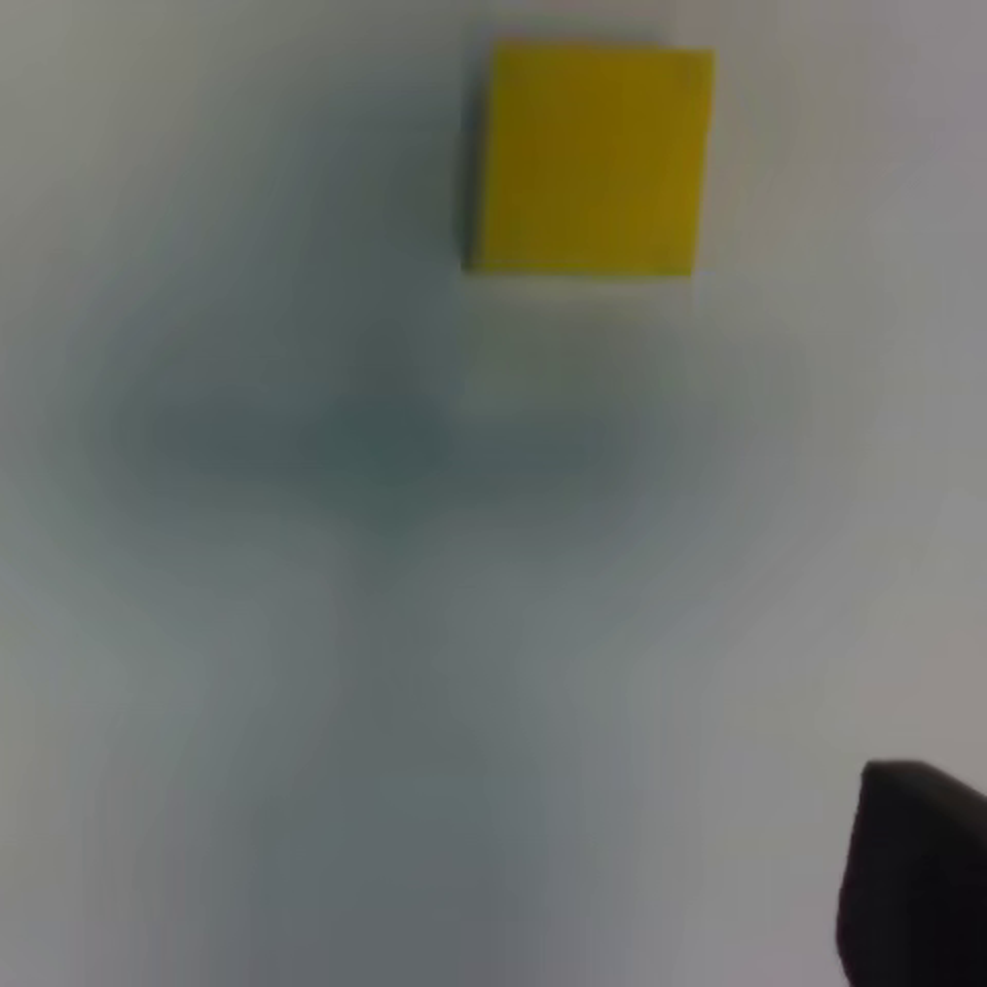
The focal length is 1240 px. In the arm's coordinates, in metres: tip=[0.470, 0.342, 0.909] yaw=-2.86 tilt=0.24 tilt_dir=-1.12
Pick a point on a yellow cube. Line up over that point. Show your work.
Yellow cube: at (597, 132)
Going straight down, the gripper lands at: (381, 508)
Gap right in the picture ~ 0.042 m
Gap up in the picture ~ 0.078 m
Picture right, in the arm's axes = (cos(yaw), sin(yaw)) = (cos(-2.86), sin(-2.86)) = (-0.961, -0.278)
Picture up, in the arm's axes = (-sin(yaw), cos(yaw)) = (0.278, -0.961)
Move = gap right * picture right + gap up * picture up = 0.042 * (-0.961, -0.278) + 0.078 * (0.278, -0.961) = (-0.019, -0.087) m
Target = tip + move = (0.470, 0.342) + (-0.019, -0.087) = (0.451, 0.255) m
Distance to move = sqrt((-0.019)**2 + (-0.087)**2) = 0.089 m
Already lined up (within 0.02 m)? 0.089 >= 0.02, so no
